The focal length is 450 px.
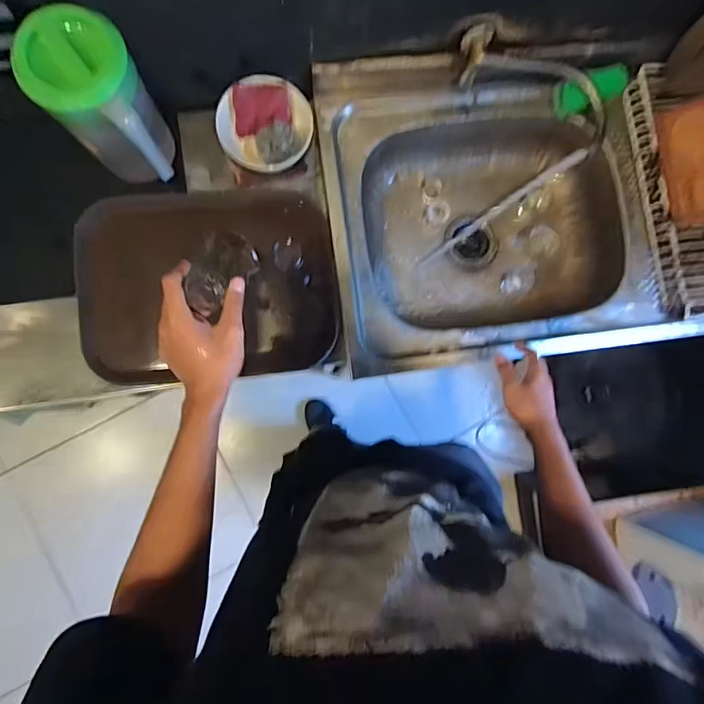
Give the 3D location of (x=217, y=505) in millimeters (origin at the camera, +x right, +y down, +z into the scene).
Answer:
(-426, 487, 1430)

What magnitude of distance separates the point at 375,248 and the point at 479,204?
11.43 inches

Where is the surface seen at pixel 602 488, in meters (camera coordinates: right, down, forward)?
(0.741, 0.404, 1.329)

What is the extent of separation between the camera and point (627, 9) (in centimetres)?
68.4

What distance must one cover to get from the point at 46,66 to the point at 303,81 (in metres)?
0.364

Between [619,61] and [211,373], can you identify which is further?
[619,61]

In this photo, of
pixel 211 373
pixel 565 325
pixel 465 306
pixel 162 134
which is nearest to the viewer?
pixel 211 373

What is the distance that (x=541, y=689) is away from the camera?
0.186m

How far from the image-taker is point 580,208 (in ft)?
2.916

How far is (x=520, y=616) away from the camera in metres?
0.224

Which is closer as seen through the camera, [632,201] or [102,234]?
[102,234]

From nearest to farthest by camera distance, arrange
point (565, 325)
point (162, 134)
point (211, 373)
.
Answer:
point (211, 373) < point (162, 134) < point (565, 325)

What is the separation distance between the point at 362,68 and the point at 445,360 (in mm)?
488

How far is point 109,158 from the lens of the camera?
2.169 ft

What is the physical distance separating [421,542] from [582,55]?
83.1 cm

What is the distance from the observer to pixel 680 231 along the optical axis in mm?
790

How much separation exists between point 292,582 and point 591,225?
2.890 ft

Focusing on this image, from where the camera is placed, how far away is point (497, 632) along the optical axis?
0.215m

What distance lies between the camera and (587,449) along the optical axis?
133.8 cm

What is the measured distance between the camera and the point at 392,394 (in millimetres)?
1531

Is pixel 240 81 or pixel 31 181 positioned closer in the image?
pixel 240 81

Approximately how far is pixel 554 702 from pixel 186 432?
1.289ft

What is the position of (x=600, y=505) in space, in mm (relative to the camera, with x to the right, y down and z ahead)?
(642, 398, 1159)
